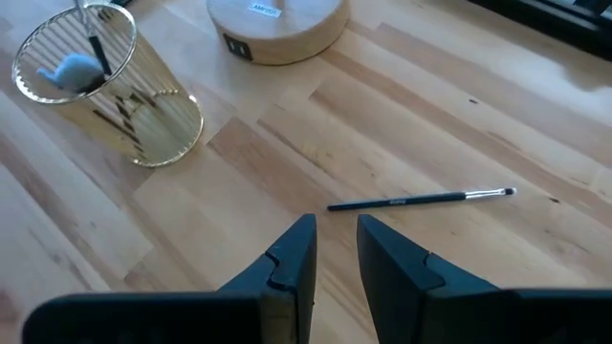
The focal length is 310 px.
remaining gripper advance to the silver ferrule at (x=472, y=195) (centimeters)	12.5
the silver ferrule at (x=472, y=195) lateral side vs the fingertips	right
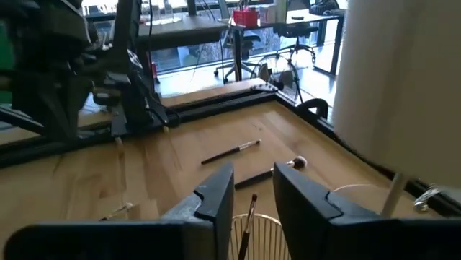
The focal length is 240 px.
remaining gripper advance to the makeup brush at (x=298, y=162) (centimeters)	28.1
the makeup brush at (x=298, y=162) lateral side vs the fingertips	right
